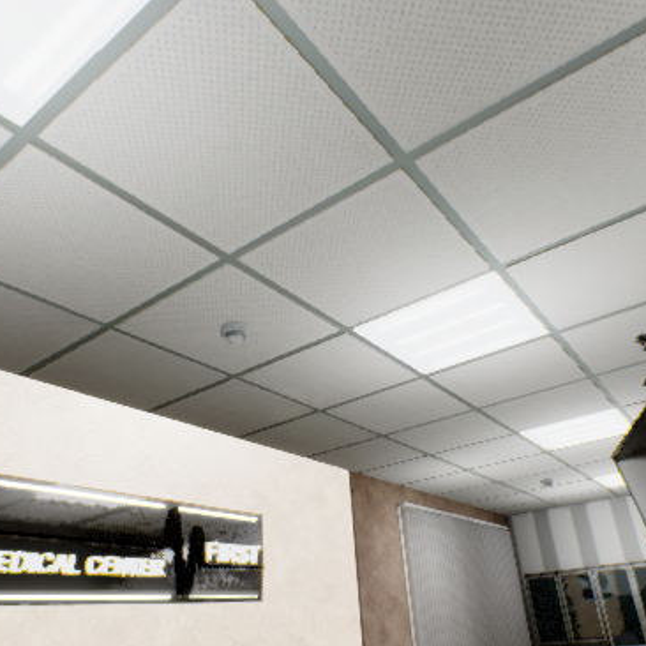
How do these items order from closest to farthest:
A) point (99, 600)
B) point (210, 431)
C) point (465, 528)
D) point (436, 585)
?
point (99, 600) < point (210, 431) < point (436, 585) < point (465, 528)

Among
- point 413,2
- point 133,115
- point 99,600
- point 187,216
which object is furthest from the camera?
point 99,600

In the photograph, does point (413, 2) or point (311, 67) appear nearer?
point (413, 2)

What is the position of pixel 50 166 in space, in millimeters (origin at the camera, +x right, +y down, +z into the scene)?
(-1048, -592, 2272)

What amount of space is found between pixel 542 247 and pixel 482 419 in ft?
8.70

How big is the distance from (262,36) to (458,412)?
3839mm

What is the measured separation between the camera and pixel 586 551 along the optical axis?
9170 mm

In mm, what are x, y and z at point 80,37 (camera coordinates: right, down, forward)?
(-739, -863, 1830)

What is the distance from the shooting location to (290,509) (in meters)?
5.53

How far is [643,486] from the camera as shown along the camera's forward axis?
451cm

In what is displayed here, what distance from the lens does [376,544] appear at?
6505 mm

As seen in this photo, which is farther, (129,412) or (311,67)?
(129,412)

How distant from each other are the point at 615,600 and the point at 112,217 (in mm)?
9137

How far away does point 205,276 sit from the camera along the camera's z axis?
9.74 ft

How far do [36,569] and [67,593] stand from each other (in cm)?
29

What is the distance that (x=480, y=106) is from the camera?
2.12m

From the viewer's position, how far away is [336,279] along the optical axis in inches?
120

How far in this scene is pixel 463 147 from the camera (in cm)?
228

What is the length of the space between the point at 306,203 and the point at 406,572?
5688 mm

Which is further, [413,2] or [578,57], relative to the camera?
[578,57]

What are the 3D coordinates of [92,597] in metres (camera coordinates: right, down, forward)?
(-1.50, 1.80, 3.61)

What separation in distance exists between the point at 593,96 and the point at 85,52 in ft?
5.74

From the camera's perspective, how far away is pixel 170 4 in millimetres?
1767
